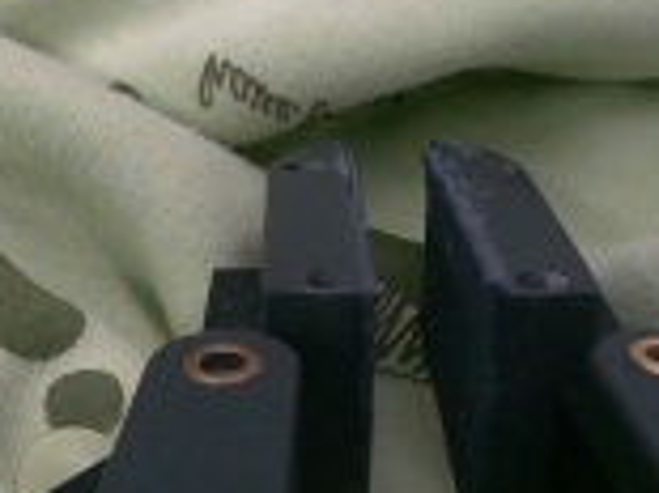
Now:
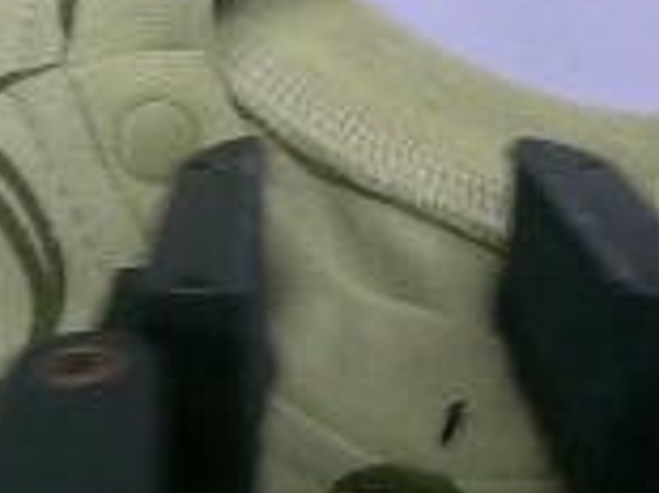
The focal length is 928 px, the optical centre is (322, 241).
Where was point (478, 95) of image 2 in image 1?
out of view
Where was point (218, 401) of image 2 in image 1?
on the gripper
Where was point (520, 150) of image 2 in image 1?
on the gripper
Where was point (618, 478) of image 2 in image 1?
on the gripper
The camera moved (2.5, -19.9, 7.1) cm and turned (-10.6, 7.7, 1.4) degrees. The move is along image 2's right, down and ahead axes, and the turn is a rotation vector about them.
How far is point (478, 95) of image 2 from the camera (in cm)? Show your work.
In image 1: out of view, so can't triangulate
Estimated depth ≈ 10.6 cm
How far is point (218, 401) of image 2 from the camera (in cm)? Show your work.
In image 1: it moves with the camera, so can't triangulate
Estimated depth ≈ 7.4 cm
